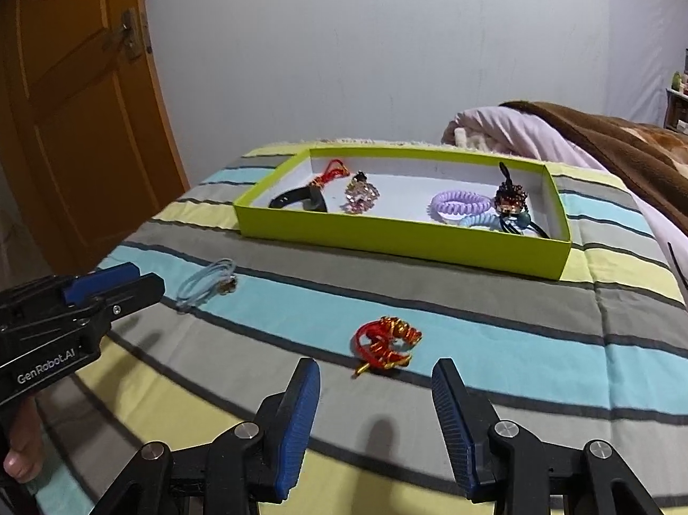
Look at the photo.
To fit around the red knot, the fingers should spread 4 cm.
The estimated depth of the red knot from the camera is 18 cm.
